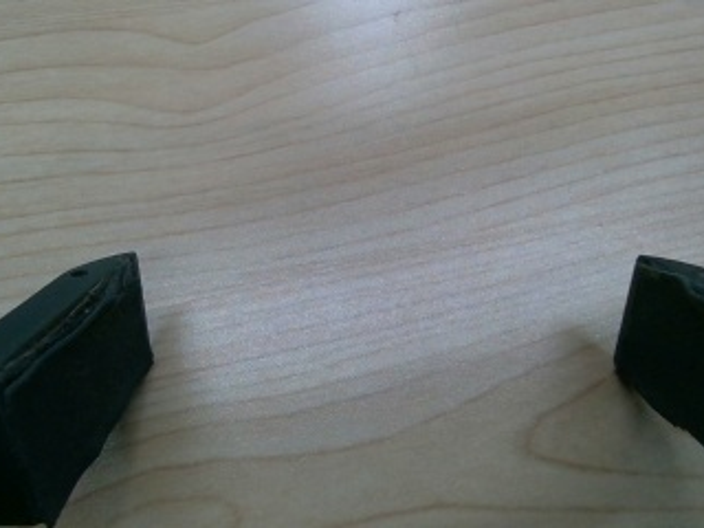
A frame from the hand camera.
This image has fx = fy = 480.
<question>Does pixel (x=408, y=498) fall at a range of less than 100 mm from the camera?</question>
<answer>yes</answer>
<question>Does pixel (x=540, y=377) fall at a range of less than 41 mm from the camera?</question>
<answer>no</answer>
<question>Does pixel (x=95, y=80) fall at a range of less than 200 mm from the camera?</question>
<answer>yes</answer>
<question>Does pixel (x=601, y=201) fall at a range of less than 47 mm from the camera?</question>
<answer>no</answer>
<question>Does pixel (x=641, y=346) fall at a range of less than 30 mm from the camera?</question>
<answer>no</answer>
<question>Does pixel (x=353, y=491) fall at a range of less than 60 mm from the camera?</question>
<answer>no</answer>
